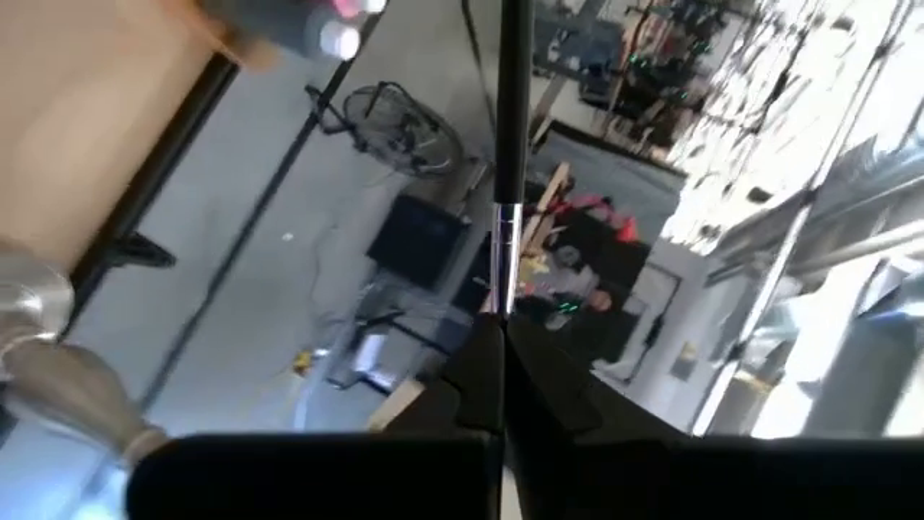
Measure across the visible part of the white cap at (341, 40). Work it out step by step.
True span ≈ 3.2 cm
Opposite edges: (321, 34), (358, 46)
Span in the image = √((358 - 321)² + (46 - 34)²) = 39 px
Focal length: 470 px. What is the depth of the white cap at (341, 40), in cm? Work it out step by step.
Depth = focal length · true span / span in the image = 470 · 3.2 / 39 = 38.6 cm
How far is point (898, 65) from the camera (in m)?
3.100
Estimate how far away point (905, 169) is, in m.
2.900
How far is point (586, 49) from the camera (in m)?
3.348
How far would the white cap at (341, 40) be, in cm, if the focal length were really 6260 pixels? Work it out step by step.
Depth = focal length · true span / span in the image = 6260 · 3.2 / 39 = 513.6 cm
